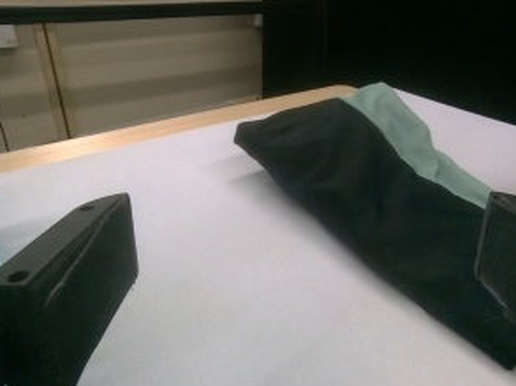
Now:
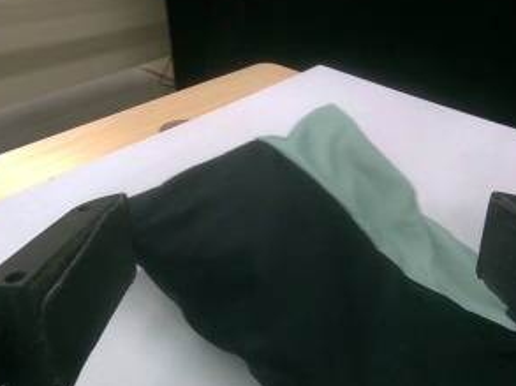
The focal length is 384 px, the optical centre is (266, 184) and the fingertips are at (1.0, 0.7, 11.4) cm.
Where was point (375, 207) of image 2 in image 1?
[401, 136]
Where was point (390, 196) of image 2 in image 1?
[411, 132]
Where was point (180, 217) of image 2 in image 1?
[280, 129]
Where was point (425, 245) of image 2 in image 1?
[433, 163]
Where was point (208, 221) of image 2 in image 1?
[298, 130]
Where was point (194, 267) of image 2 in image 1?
[287, 151]
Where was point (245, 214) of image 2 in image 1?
[320, 127]
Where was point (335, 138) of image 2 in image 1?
[379, 97]
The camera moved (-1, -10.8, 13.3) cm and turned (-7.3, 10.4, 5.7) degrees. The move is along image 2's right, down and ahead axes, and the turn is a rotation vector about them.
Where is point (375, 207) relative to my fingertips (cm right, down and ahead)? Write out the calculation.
Match in image 1: (401, 136)
Lens distortion: small
Without the rotation = (401, 136) rotated by (7.3, -10.4, -5.7) degrees = (321, 79)
Parallax in y = 79 - 207 = -128 px
Pixels from centre = 79 - 184 = -105 px
Depth = (focal length · move down - pixels from centre · move ahead) / parallax = (384 · (-10.8) - (-105) · 13.3) / (-128) = (-4147.2 - (-1396.5)) / (-128) = -2750.7 / (-128) = 21.5 cm
Right of the camera = (x - centre x) · depth / focal length = (375 - 266) · 21.5 / 384 = 6.1 cm
Down from the camera = (y - centre y) · depth / focal length = (207 - 184) · 21.5 / 384 = 1.3 cm
Offset = (right, down, depth) - fingertips = (6.1, 1.3, 21.5) - (1.0, 0.7, 11.4) = (5.1, 0.6, 10.1) cm
If I closed now, would that point be between the fingertips? no
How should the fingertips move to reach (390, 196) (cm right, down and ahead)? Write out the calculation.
Match in image 1: (411, 132)
Lens distortion: small
Without the rotation = (411, 132) rotated by (7.3, -10.4, -5.7) degrees = (330, 74)
Parallax in y = 74 - 196 = -122 px
Pixels from centre = 74 - 184 = -110 px
Depth = (focal length · move down - pixels from centre · move ahead) / parallax = (384 · (-10.8) - (-110) · 13.3) / (-122) = (-4147.2 - (-1463)) / (-122) = -2684.2 / (-122) = 22.0 cm
Right of the camera = (x - centre x) · depth / focal length = (390 - 266) · 22.0 / 384 = 7.1 cm
Down from the camera = (y - centre y) · depth / focal length = (196 - 184) · 22.0 / 384 = 0.7 cm
Offset = (right, down, depth) - fingertips = (7.1, 0.7, 22.0) - (1.0, 0.7, 11.4) = (6.1, 0.0, 10.6) cm
If I closed now, would that point be between the fingertips? no
